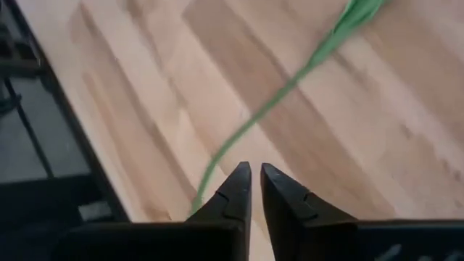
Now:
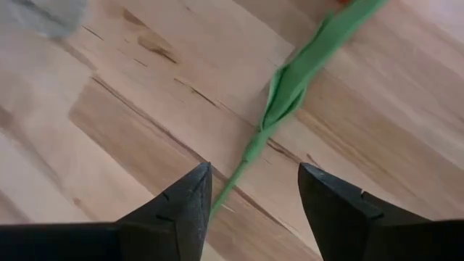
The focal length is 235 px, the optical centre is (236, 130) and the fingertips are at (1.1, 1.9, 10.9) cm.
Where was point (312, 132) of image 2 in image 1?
[374, 50]
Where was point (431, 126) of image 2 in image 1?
out of view
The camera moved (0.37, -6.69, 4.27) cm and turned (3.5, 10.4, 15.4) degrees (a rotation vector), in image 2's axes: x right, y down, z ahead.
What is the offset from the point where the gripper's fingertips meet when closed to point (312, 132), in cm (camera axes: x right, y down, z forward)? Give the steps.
Same point in image 1: (374, 50)
Lens distortion: small
With the camera's turn undone = (374, 50) rotated by (-3.5, -10.4, -15.4) degrees = (299, 46)
Disparity in y = 46 - 132 = -86 px
Pixels from centre = 46 - 130 = -84 px
Depth = (focal length * move down - pixels from centre * move ahead) / disparity = (235 * (-6.69) - (-84) * 4.27) / (-86) = (-1572.15 - (-358.68)) / (-86) = -1213.47 / (-86) = 14.1 cm
Right of the camera = (x - centre x) * depth / focal length = (312 - 236) * 14.1 / 235 = 4.6 cm
Down from the camera = (y - centre y) * depth / focal length = (132 - 130) * 14.1 / 235 = 0.1 cm
Offset = (right, down, depth) - fingertips = (4.6, 0.1, 14.1) - (1.1, 1.9, 10.9) = (3.5, -1.8, 3.2) cm
Between the fingers? no
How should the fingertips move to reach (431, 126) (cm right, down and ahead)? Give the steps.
Same point in image 1: out of view, so can't triangulate
Estimated depth: about 12.5 cm
Right of the camera = (x - centre x) * depth / focal length = (431 - 236) * 12.5 / 235 = 10.4 cm
Down from the camera = (y - centre y) * depth / focal length = (126 - 130) * 12.5 / 235 = -0.2 cm
Offset = (right, down, depth) - fingertips = (10.4, -0.2, 12.5) - (1.1, 1.9, 10.9) = (9.3, -2.1, 1.6) cm
Between the fingers? no
